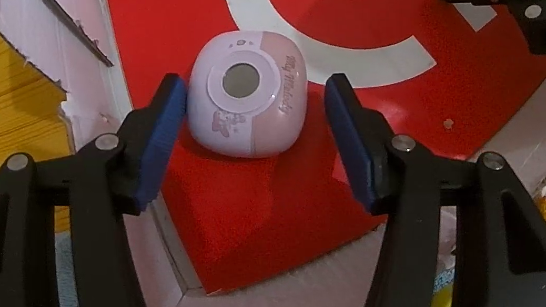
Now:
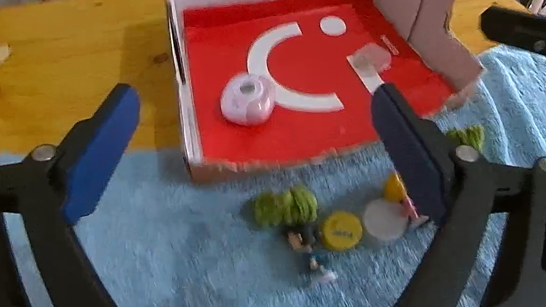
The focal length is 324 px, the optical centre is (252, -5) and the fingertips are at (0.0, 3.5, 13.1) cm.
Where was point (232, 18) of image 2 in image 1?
out of view
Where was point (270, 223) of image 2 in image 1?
out of view
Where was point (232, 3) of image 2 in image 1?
out of view
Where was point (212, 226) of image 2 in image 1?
out of view
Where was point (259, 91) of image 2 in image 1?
[271, 83]
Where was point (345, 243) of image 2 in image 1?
out of view
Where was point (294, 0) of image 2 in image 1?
out of view
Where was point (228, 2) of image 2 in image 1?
out of view
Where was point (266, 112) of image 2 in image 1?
[293, 119]
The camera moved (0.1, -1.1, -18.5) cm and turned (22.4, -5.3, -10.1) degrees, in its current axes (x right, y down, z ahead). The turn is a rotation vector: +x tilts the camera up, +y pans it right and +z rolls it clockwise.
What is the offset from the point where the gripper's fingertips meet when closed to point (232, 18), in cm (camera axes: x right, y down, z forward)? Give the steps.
Match in image 1: out of view, so can't triangulate
Depth by eye ≈ 39.4 cm
Right of the camera ≈ -2.3 cm
Down from the camera ≈ 2.7 cm
From the fingertips = (right, down, depth) - fingertips = (-2.3, 2.7, 39.4) - (0.0, 3.5, 13.1) = (-2.3, -0.8, 26.3) cm
Would closing now pinch that exact spot? no
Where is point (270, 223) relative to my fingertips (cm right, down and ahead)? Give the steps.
Match in image 1: out of view, so can't triangulate
Depth by eye ≈ 19.1 cm
Right of the camera ≈ 1.3 cm
Down from the camera ≈ 16.4 cm
From the fingertips = (right, down, depth) - fingertips = (1.3, 16.4, 19.1) - (0.0, 3.5, 13.1) = (1.3, 12.9, 6.0) cm
Would closing now pinch that exact spot? no
